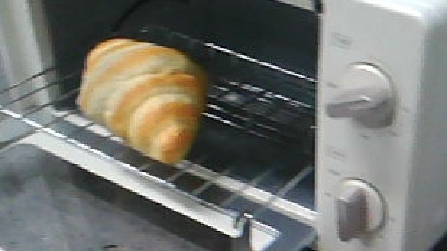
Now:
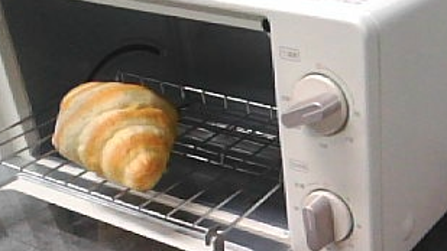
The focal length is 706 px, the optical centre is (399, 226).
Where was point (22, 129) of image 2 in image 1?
[45, 81]
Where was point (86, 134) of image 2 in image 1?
[114, 100]
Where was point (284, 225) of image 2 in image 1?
[311, 206]
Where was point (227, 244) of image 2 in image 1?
[254, 223]
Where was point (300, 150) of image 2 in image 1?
[339, 139]
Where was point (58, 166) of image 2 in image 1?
[82, 127]
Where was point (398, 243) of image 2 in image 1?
[427, 233]
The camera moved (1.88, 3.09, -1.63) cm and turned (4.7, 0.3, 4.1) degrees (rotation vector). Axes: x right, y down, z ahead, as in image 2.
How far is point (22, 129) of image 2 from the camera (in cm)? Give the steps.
Match in image 1: (45, 81)
Lens distortion: too large to triangulate
Depth by eye ≈ 58.5 cm
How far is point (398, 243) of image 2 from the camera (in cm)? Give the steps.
Match in image 1: (427, 233)
Lens distortion: small
Corrected for the turn = (427, 233) rotated by (-4.7, -0.3, -4.1) degrees = (426, 289)
Disparity in y = 289 - 243 = 46 px
Pixels from centre = 289 - 226 = 63 px
Depth = (focal length × move down - pixels from centre × move ahead) / disparity = (706 × 3.09 - 63 × (-1.63)) / 46 = (2181.54 - (-102.69)) / 46 = 2284.23 / 46 = 49.7 cm
